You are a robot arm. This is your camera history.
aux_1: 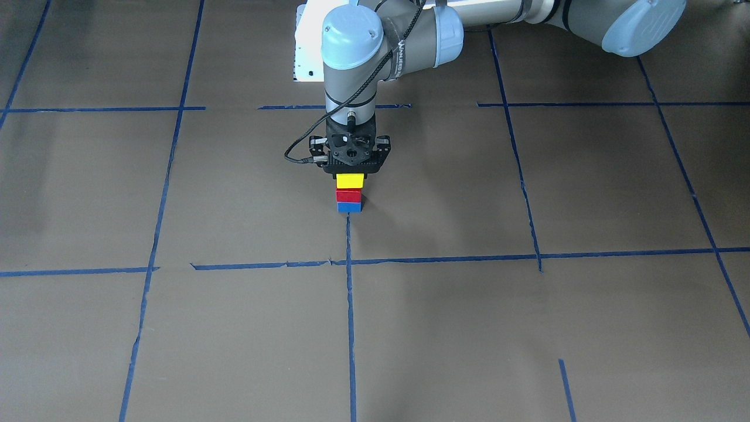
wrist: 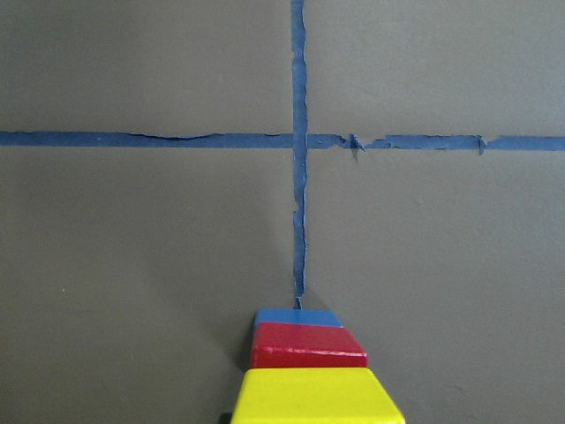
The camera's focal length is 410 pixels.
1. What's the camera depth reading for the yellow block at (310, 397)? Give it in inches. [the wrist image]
5.8 in from the camera.
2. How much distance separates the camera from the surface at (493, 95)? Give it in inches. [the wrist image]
The depth is 11.4 in.
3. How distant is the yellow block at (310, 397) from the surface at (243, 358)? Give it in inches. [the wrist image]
Straight line: 5.3 in.
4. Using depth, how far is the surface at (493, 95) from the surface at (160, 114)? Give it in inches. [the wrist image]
Roughly 9.2 in in a straight line.
